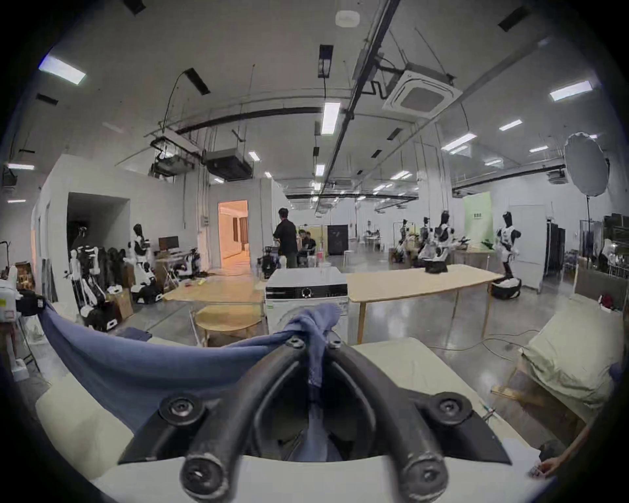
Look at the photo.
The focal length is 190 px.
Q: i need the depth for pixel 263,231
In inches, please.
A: approximately 239.3 inches
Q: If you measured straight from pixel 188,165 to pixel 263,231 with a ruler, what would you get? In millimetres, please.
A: approximately 3345 millimetres
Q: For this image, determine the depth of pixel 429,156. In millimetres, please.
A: approximately 5158 millimetres
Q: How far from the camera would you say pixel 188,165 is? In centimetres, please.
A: approximately 447.6 centimetres
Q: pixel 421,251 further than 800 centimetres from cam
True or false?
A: false
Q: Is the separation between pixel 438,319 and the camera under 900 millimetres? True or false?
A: false
